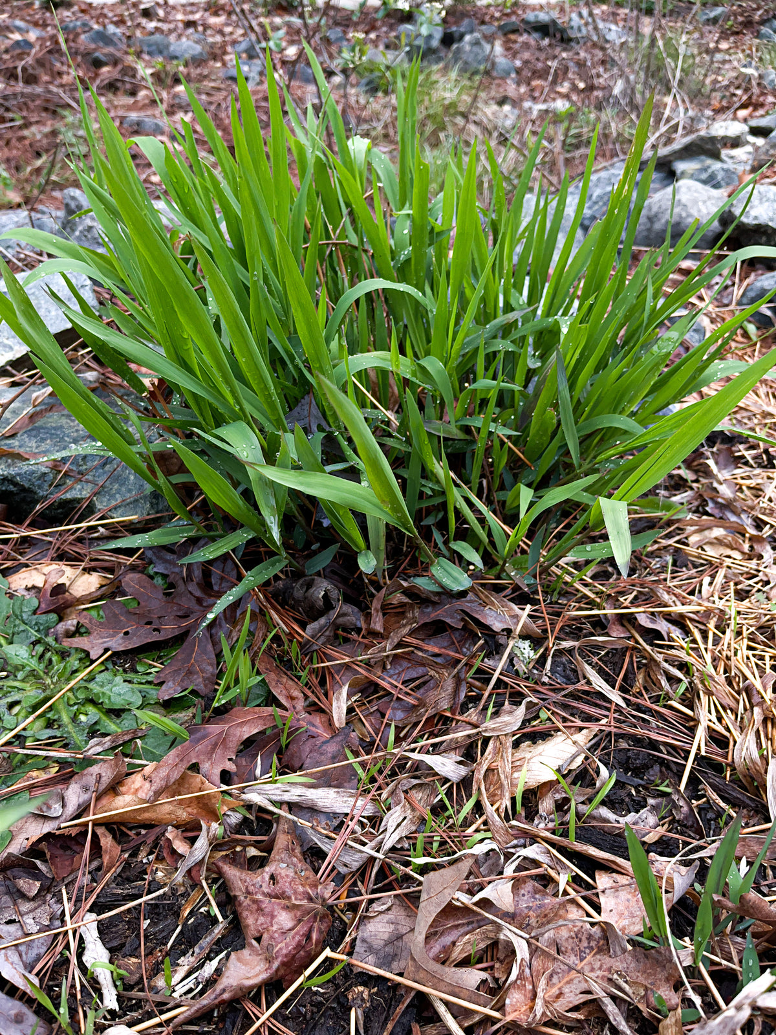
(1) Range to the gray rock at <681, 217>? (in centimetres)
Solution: 103.2 cm
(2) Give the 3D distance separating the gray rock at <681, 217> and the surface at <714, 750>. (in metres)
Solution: 0.760 m
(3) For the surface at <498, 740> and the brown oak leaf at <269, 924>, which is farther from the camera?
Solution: the surface at <498, 740>
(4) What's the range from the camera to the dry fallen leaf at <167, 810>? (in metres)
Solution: 0.503 m
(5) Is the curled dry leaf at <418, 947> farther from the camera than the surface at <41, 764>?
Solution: nope
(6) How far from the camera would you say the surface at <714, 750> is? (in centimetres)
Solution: 54.4 cm
